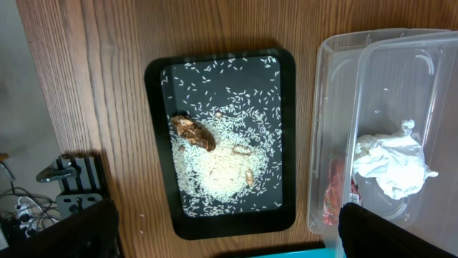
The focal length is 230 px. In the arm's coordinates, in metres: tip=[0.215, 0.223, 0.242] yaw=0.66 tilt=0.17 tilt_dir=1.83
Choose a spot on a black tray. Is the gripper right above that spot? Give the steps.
Black tray: at (273, 219)
Where the gripper would land: (218, 102)
Gap right in the picture ≈ 0.092 m
Gap up in the picture ≈ -0.201 m
Picture right, in the arm's axes = (cos(yaw), sin(yaw)) = (cos(0.66), sin(0.66)) = (0.790, 0.613)
Picture up, in the arm's axes = (-sin(yaw), cos(yaw)) = (-0.613, 0.790)
Move = gap right × picture right + gap up × picture up = 0.092 × (0.790, 0.613) + (-0.201) × (-0.613, 0.790) = (0.196, -0.102) m
Target = tip + move = (0.215, 0.223) + (0.196, -0.102) = (0.411, 0.121) m
Length of the move = √(0.196² + (-0.102)²) = 0.221 m
Lined up (within 0.02 m)? 0.221 ≥ 0.02, so no
